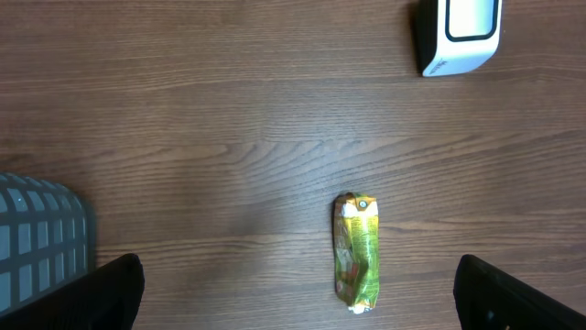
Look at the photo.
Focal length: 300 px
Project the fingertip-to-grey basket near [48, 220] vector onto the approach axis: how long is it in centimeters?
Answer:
15.9
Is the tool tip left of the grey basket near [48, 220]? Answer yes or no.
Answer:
No
